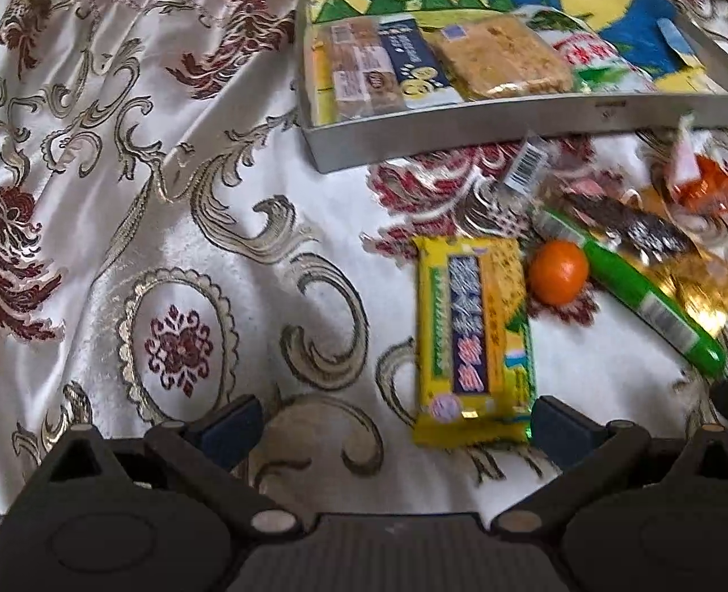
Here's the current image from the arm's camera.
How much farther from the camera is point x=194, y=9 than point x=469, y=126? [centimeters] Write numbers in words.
fourteen centimetres
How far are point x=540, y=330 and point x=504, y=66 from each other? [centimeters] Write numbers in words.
eighteen centimetres
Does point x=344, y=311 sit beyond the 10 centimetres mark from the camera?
yep
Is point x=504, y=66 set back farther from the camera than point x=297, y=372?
yep
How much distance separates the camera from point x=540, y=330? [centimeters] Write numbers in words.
nineteen centimetres
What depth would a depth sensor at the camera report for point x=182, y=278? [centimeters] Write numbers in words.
twenty centimetres
